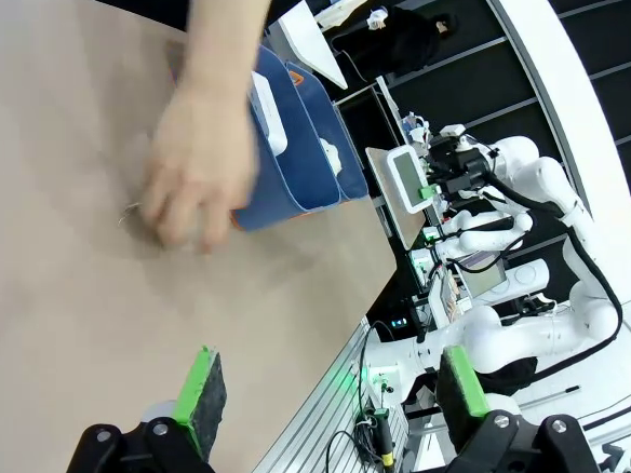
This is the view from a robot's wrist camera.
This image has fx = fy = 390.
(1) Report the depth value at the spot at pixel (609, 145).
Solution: Roughly 298.6 centimeters
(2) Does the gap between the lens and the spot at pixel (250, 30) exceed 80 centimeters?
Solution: No
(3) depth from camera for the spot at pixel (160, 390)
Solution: Roughly 31.1 centimeters
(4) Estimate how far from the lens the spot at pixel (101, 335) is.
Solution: Roughly 28.0 centimeters
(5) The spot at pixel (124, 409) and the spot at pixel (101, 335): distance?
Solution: Roughly 6.4 centimeters
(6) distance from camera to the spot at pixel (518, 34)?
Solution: Roughly 319.9 centimeters
